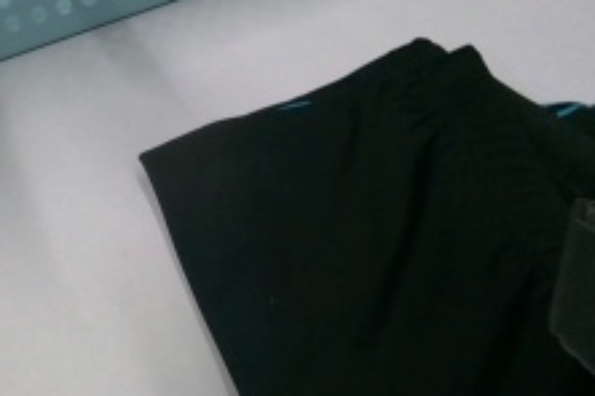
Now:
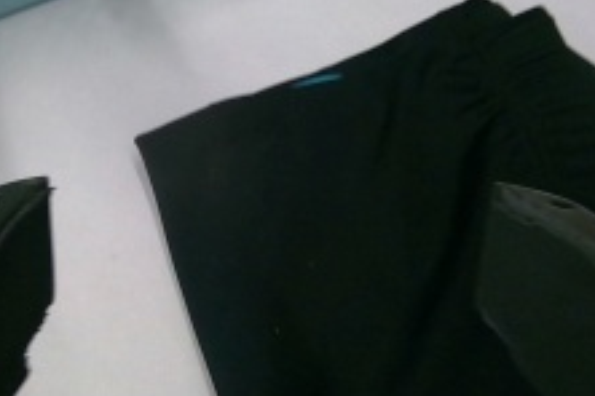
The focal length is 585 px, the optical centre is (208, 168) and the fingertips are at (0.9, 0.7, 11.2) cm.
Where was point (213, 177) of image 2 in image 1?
[208, 184]
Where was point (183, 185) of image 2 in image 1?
[183, 192]
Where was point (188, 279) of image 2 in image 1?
[193, 268]
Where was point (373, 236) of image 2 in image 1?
[345, 227]
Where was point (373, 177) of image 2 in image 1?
[343, 181]
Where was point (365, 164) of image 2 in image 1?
[336, 171]
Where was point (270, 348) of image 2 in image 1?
[266, 317]
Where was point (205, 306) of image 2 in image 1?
[208, 289]
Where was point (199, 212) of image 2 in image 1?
[198, 213]
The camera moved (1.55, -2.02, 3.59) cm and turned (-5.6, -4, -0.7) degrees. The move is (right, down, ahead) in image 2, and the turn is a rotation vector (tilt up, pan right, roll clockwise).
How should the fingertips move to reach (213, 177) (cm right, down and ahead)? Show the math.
Same point in image 1: (208, 184)
Lens distortion: small
With the camera's turn undone = (208, 184) rotated by (5.6, 4, 0.7) degrees = (249, 127)
Shift in y = 127 − 177 = -50 px
Pixels from centre = 127 − 168 = -41 px
Depth = (focal length × move down − pixels from centre × move ahead) / shift = (585 × (-2.02) − (-41) × 3.59) / (-50) = (-1181.7 − (-147.19)) / (-50) = -1034.51 / (-50) = 20.7 cm
Right of the camera = (x − centre x) × depth / focal length = (213 − 208) × 20.7 / 585 = 0.2 cm
Down from the camera = (y − centre y) × depth / focal length = (177 − 168) × 20.7 / 585 = 0.3 cm
Offset = (right, down, depth) − fingertips = (0.2, 0.3, 20.7) − (0.9, 0.7, 11.2) = (-0.7, -0.4, 9.5) cm
If I closed now, would that point be between the fingertips? no
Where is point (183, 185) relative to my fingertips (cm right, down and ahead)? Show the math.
Same point in image 1: (183, 192)
Lens distortion: small
With the camera's turn undone = (183, 192) rotated by (5.6, 4, 0.7) degrees = (224, 135)
Shift in y = 135 − 185 = -50 px
Pixels from centre = 135 − 168 = -33 px
Depth = (focal length × move down − pixels from centre × move ahead) / shift = (585 × (-2.02) − (-33) × 3.59) / (-50) = (-1181.7 − (-118.47)) / (-50) = -1063.23 / (-50) = 21.3 cm
Right of the camera = (x − centre x) × depth / focal length = (183 − 208) × 21.3 / 585 = -0.9 cm
Down from the camera = (y − centre y) × depth / focal length = (185 − 168) × 21.3 / 585 = 0.6 cm
Offset = (right, down, depth) − fingertips = (-0.9, 0.6, 21.3) − (0.9, 0.7, 11.2) = (-1.8, -0.1, 10.1) cm
If I closed now, would that point be between the fingertips? no
